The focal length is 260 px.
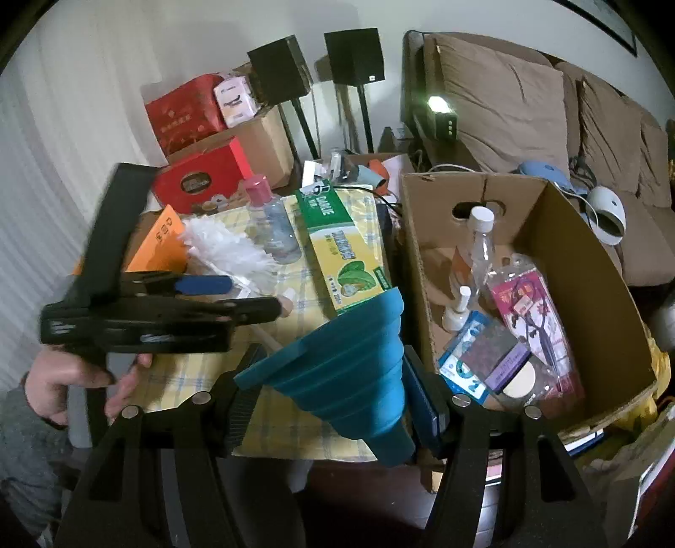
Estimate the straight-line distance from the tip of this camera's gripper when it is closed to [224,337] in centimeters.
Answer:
6.0

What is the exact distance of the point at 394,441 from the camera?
3.59 inches

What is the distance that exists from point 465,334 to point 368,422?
0.26 metres

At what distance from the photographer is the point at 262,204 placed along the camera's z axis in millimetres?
275

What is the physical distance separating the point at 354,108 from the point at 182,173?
748 mm

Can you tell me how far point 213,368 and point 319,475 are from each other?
609 mm

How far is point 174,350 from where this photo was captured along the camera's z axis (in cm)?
11.7

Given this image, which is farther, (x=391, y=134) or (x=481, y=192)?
(x=391, y=134)

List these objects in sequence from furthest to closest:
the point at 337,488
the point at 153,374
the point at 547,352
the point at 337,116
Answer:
the point at 337,116 → the point at 337,488 → the point at 153,374 → the point at 547,352

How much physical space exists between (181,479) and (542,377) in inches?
13.78

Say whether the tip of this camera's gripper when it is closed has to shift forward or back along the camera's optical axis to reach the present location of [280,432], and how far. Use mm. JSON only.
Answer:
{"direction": "forward", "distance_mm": 74}

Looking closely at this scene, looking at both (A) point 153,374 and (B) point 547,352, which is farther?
(A) point 153,374

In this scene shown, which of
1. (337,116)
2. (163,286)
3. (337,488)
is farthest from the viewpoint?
(337,116)

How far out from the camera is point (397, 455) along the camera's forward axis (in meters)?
0.09

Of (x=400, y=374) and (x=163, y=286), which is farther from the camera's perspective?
(x=163, y=286)

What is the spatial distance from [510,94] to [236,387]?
103.0 cm

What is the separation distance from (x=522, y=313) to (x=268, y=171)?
805mm

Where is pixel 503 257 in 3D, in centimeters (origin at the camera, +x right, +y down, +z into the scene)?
(29.2, -3.8, 36.9)

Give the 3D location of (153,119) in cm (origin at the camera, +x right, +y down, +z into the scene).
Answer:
(-57.0, -51.6, 57.1)

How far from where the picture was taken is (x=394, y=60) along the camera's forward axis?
2.490ft

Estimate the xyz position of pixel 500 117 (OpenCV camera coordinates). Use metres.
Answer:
(0.547, -0.523, 0.581)

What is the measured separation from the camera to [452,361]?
28.0 cm

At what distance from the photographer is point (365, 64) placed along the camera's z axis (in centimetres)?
65.1

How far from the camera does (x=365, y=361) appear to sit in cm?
7.9

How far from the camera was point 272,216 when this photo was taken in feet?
0.93

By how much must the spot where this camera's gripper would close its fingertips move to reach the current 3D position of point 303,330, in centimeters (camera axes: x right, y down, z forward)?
(-3.0, 1.7, 14.3)

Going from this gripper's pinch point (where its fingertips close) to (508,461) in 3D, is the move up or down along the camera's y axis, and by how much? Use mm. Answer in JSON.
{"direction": "down", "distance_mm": 21}
